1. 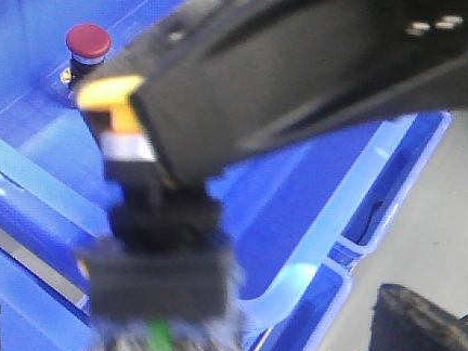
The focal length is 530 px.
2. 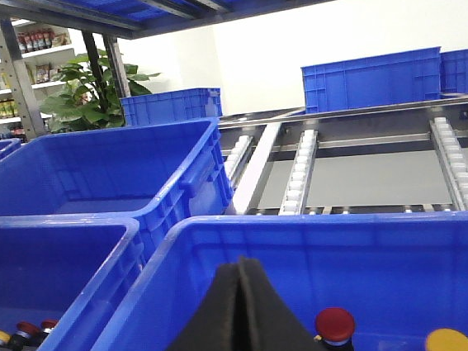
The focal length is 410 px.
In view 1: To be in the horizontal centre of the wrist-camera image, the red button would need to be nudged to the right.
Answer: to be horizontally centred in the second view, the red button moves left.
